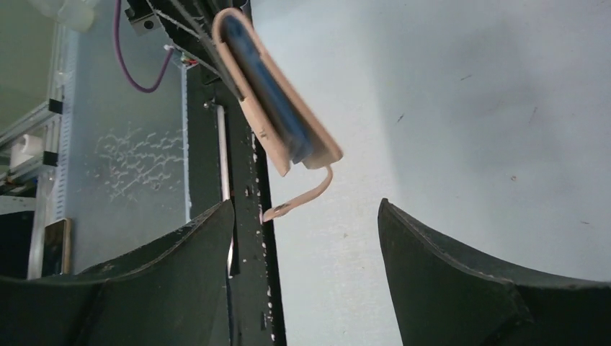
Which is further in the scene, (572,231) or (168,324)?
(572,231)

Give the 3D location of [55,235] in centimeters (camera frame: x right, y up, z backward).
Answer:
(-46.9, -11.6, -57.1)

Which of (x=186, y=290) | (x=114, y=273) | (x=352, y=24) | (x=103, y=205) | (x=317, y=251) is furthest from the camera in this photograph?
(x=103, y=205)

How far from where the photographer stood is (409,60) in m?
0.328

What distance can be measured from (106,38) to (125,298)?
2.525 ft

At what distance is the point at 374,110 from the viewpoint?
33.6 cm

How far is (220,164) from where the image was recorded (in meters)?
0.424

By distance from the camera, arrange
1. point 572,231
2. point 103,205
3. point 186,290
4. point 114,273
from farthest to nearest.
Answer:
point 103,205 > point 572,231 > point 186,290 > point 114,273

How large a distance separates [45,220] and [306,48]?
632 millimetres

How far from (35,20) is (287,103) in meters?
1.346

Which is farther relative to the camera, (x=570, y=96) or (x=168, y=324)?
(x=570, y=96)

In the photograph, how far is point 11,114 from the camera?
3.434 feet

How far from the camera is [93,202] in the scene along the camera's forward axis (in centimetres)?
55.3

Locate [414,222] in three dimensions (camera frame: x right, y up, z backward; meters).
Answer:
(0.040, -0.018, -0.116)

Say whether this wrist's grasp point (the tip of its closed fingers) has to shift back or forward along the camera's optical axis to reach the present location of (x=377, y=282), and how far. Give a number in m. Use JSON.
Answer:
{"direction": "forward", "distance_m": 0.152}

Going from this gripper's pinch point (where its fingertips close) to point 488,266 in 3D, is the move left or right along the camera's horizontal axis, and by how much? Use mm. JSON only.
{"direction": "right", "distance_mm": 47}

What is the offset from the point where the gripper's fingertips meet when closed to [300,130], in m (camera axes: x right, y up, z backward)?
(-0.002, 0.035, 0.015)

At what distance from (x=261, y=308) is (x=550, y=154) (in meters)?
0.320

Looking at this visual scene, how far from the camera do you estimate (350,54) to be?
0.363 meters

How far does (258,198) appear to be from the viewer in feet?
1.263

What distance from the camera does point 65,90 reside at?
27.29 inches

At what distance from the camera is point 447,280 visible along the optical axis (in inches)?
3.07

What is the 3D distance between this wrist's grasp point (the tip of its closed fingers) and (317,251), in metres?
0.200

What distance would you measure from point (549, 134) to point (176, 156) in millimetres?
454

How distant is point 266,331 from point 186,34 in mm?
305

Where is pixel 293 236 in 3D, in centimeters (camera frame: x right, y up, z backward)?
(-1.7, -7.2, -35.4)

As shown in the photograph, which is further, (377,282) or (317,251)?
(317,251)
